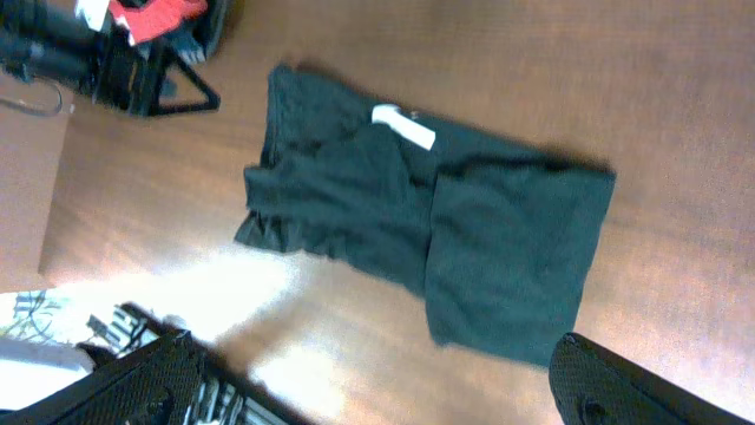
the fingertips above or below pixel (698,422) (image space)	Above
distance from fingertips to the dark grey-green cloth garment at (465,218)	291 mm
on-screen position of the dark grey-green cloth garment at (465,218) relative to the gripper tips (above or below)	Above
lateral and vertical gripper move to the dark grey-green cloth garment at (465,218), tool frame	Right by 86 mm; down by 90 mm
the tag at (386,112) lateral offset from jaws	Right by 11 mm
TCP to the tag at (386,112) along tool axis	371 mm
